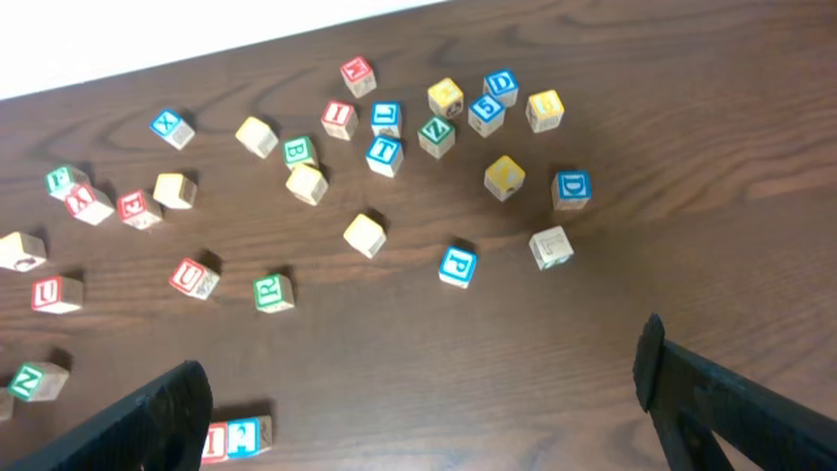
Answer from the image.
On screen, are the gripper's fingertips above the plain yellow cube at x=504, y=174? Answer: No.
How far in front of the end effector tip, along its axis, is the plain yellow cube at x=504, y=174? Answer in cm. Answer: Roughly 35.9 cm.
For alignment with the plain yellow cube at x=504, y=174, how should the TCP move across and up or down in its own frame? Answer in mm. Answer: 91 mm to the right, then 57 mm down.
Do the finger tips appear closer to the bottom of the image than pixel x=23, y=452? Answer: No.
